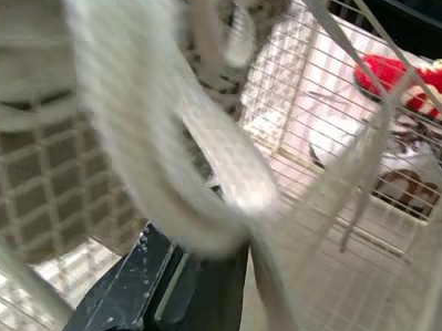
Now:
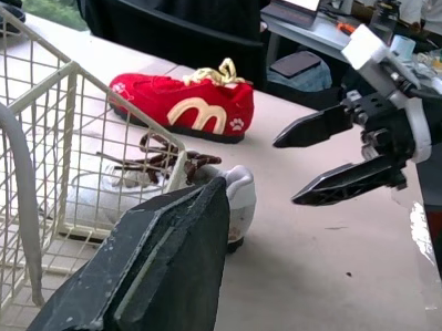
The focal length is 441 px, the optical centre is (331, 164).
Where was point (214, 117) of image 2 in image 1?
[440, 105]
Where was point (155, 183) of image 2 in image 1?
[402, 152]
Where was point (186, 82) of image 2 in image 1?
[423, 69]
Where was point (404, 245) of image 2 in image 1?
out of view
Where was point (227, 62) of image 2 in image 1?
out of view
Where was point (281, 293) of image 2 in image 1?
out of view
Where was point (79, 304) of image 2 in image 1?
on the gripper
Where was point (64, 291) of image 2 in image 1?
on the gripper
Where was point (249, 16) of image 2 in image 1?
out of view
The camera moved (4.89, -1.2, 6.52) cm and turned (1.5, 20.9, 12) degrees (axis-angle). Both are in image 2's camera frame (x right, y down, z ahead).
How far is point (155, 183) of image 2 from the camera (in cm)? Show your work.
In image 1: (402, 152)
Lens distortion: small
Without the rotation = (402, 152) rotated by (-1.5, -20.9, -12) degrees = (238, 166)
Parallax in x = 238 - 155 = 83 px
Pixels from centre = 238 - 331 = -93 px
Depth = (focal length * move right - pixels from centre * move ahead) / parallax = (441 * 4.89 - (-93) * 6.52) / 83 = (2156.49 - (-606.36)) / 83 = 2762.85 / 83 = 33.3 cm
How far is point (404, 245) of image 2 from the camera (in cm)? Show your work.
In image 1: out of view, so can't triangulate
Estimated depth ≈ 44.7 cm
